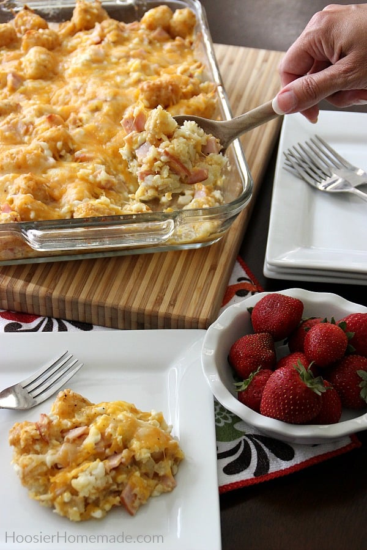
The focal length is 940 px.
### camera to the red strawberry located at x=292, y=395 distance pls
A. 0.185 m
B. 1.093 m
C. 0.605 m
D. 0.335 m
C.

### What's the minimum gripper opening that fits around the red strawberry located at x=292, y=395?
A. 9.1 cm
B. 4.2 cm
B.

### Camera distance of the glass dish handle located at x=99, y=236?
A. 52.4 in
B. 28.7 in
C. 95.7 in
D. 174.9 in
B.

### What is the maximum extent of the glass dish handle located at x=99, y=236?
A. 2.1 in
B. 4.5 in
B.

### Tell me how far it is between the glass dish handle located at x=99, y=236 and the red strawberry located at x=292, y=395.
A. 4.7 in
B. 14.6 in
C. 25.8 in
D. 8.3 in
D.

